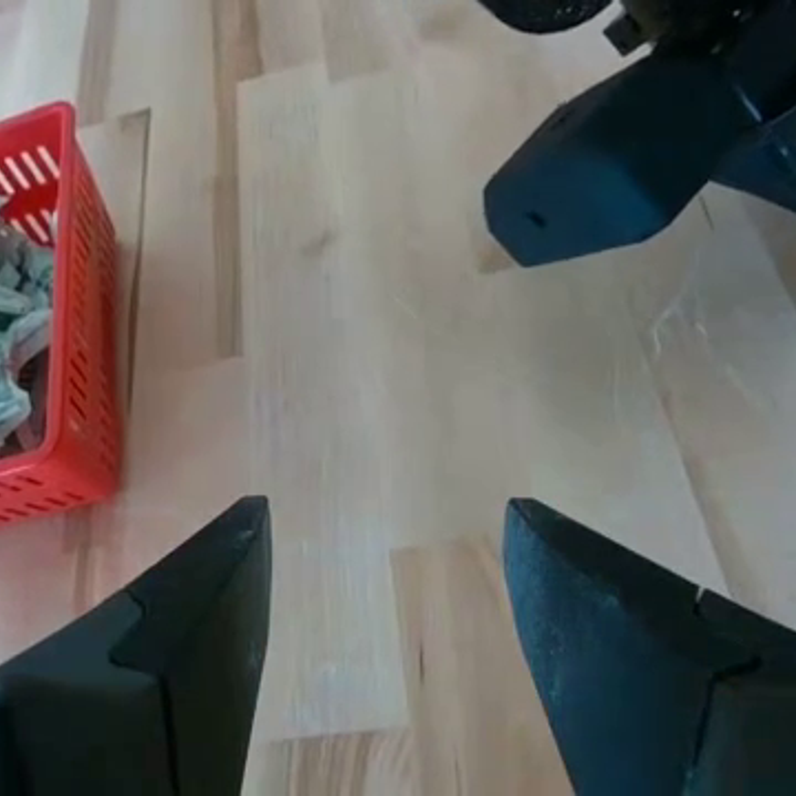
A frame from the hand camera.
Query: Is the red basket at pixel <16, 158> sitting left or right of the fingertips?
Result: left
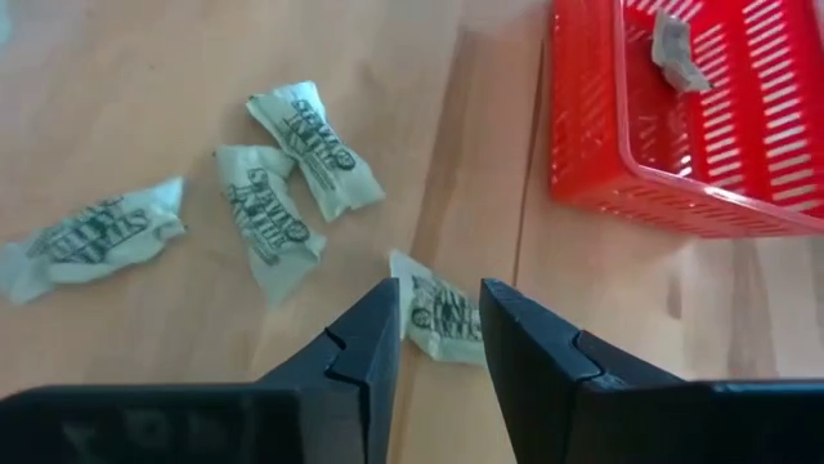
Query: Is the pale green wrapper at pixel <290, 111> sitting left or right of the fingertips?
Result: left
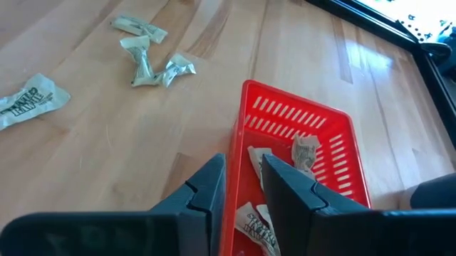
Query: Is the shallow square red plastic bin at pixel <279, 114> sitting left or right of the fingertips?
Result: right
